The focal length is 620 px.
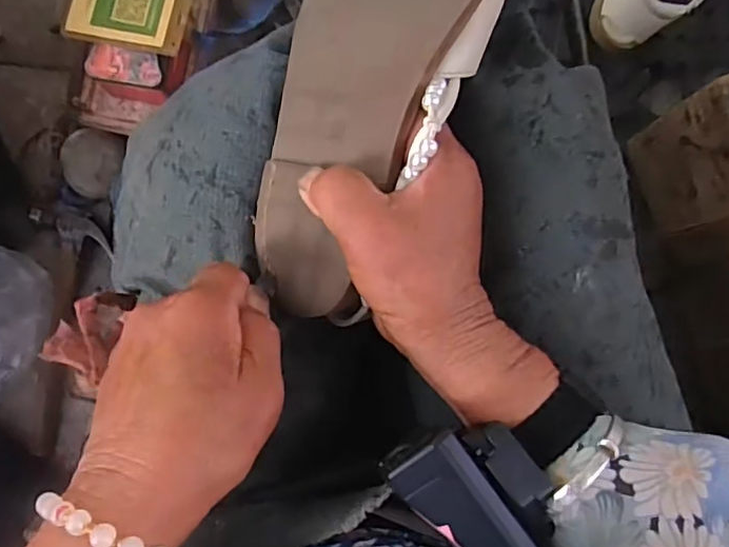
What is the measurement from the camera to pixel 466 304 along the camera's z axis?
254 millimetres

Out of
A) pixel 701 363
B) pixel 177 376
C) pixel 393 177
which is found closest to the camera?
pixel 177 376

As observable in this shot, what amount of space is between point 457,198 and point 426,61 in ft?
0.190

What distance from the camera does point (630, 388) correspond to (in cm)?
29.3

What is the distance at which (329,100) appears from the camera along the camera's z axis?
28.5 centimetres

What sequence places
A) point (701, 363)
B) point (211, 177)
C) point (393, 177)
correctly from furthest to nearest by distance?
point (701, 363) > point (211, 177) > point (393, 177)

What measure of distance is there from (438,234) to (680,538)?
141mm

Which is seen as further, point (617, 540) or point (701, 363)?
point (701, 363)

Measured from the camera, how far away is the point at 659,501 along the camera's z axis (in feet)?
0.761

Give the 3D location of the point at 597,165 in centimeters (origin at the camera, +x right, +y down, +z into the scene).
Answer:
(10.9, -5.0, 29.7)

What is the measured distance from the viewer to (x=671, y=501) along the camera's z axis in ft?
0.762

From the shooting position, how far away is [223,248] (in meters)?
0.295

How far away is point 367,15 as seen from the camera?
0.279 metres

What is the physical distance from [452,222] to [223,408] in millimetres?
119

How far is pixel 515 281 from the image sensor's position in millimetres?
290

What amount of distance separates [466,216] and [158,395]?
5.68 inches

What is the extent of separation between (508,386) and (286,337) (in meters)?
0.115

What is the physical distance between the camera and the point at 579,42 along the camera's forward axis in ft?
1.668

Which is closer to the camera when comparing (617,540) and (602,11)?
(617,540)

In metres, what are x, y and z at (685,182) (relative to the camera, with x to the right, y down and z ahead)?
(0.302, -0.085, 0.600)

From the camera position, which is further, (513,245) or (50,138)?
(50,138)

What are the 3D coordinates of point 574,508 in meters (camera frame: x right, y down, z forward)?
(0.079, 0.089, 0.234)

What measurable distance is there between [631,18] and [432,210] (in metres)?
0.509
